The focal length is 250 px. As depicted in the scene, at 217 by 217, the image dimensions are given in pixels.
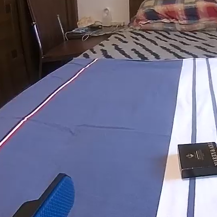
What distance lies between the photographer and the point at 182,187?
365mm

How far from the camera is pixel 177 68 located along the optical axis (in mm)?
888

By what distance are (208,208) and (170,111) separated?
1.044 feet

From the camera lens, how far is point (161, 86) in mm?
746

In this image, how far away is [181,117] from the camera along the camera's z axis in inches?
22.39

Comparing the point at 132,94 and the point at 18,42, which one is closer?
the point at 132,94

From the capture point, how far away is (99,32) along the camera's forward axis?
1927mm

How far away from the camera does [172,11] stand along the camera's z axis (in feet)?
5.088

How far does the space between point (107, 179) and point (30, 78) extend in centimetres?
152.2

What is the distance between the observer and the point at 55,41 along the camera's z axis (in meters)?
1.874

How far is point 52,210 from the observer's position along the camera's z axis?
96 mm

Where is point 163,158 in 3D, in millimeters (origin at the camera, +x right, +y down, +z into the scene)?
(100, 93, 444)

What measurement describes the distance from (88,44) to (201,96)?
47.25 inches

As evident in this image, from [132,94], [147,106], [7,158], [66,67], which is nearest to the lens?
[7,158]

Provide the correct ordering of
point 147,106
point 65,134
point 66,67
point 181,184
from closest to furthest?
point 181,184 → point 65,134 → point 147,106 → point 66,67

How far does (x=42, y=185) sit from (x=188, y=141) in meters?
0.298

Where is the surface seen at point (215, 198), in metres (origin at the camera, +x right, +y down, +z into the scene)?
(0.153, 0.138, 0.326)

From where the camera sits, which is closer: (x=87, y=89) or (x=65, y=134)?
(x=65, y=134)

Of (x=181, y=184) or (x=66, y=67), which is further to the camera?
(x=66, y=67)

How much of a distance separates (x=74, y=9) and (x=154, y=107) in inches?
74.63

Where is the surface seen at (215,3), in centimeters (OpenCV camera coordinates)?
(70.1, -73.9, 147.4)

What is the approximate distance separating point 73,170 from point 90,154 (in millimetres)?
53

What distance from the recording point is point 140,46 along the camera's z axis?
1284 millimetres
